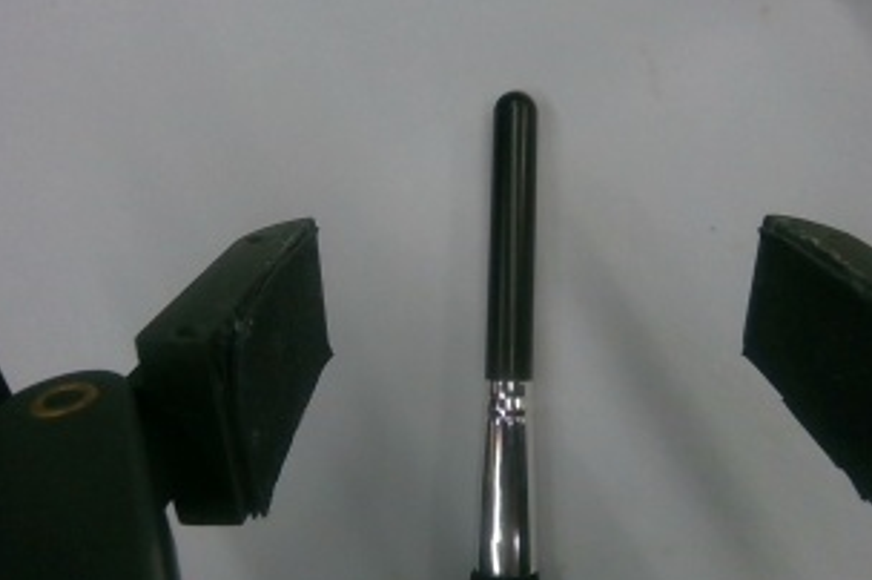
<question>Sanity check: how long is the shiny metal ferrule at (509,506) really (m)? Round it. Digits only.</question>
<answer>0.05</answer>
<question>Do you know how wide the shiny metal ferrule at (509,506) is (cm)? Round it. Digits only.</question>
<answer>1</answer>
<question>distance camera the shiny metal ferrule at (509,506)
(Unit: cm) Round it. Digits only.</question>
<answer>15</answer>
